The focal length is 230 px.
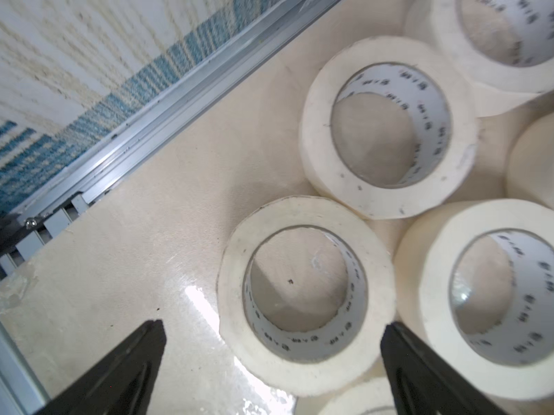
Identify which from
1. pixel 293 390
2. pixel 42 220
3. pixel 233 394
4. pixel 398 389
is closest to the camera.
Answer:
pixel 398 389

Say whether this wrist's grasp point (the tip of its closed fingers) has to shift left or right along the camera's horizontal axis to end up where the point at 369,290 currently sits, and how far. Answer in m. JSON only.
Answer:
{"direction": "right", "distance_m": 0.055}

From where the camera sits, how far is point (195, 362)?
0.592 ft

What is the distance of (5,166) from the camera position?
0.194 metres

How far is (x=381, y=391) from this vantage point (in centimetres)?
14.0

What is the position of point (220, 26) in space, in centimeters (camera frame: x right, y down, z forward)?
(-5.5, -16.5, 22.3)

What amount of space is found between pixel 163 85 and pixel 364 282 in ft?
0.830

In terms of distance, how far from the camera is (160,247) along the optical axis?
18.6 centimetres

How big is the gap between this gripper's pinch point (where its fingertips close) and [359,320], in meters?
0.073

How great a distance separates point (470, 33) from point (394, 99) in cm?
8.6

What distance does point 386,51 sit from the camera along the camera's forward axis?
15.3 centimetres

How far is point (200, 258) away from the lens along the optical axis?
0.607 ft

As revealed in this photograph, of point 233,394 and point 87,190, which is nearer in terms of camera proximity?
point 233,394

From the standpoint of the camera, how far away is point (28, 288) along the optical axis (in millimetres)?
186

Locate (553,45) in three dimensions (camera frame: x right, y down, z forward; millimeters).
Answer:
(197, -108, 161)

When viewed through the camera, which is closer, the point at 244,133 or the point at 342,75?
the point at 342,75

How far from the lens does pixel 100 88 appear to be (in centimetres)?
19.4

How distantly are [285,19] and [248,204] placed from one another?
0.640 feet

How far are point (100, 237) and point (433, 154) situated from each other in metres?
0.258

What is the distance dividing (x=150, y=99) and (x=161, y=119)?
26 mm

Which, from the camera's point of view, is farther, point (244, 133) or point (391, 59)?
point (244, 133)

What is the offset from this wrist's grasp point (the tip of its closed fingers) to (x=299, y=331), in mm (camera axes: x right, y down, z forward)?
(16, 41, 84)

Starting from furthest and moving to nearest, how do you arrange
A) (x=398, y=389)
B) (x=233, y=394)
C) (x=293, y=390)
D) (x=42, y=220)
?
(x=42, y=220), (x=233, y=394), (x=293, y=390), (x=398, y=389)

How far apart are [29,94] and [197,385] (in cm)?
23.2

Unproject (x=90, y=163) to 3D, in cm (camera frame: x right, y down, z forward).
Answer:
(-18.5, -4.2, 23.2)

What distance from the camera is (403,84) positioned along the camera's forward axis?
16.8cm

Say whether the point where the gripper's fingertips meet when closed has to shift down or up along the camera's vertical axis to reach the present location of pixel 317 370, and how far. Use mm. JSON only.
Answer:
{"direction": "down", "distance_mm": 41}
